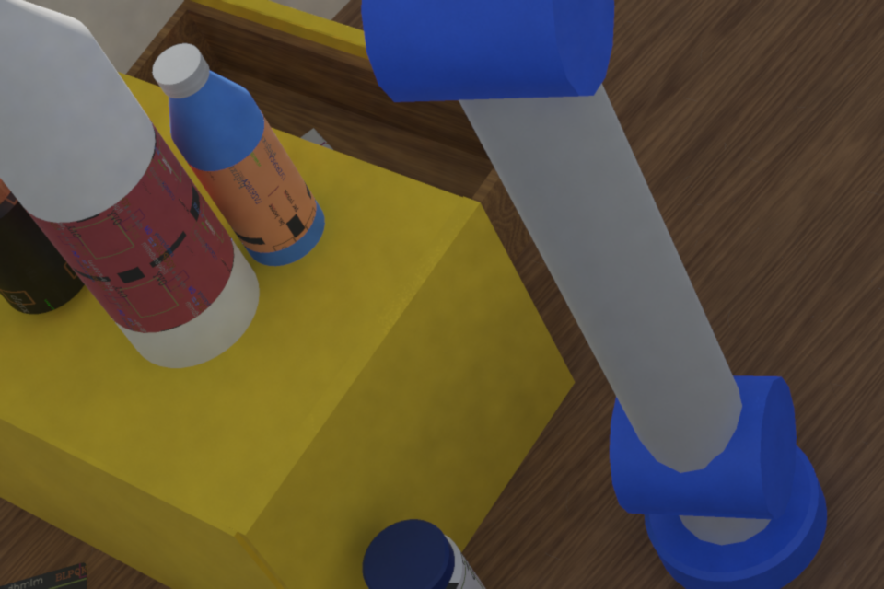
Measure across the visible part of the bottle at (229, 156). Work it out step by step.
True size ≈ 5.2 cm
Edge pixels: (198, 177), (271, 129)
Size in the image = √((271 - 198)² + (177 - 129)²) = 87 px
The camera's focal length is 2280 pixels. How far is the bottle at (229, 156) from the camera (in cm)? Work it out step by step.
Depth = focal length × true size / size in the image = 2280 × 5.2 / 87 = 136.3 cm
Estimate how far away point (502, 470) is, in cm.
152.0
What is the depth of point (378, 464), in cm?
140.1
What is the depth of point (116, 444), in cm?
138.5
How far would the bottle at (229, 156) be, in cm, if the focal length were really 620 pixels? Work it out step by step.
Depth = focal length × true size / size in the image = 620 × 5.2 / 87 = 37.1 cm
